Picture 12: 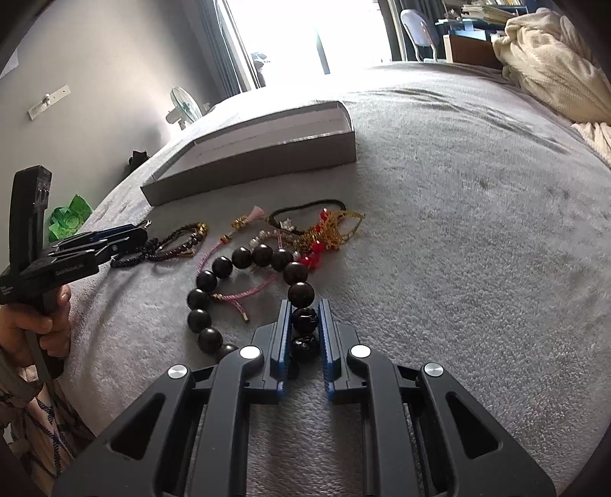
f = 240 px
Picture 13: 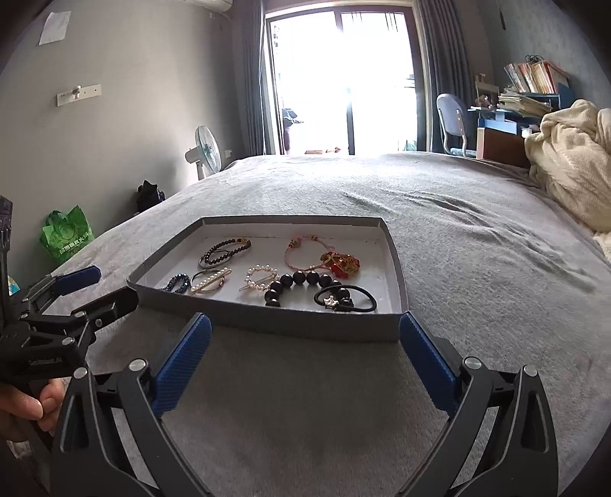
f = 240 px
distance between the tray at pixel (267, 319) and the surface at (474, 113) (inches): 80.7
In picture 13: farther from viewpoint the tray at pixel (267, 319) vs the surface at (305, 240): surface at (305, 240)
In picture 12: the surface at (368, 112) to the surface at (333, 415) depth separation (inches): 10.4
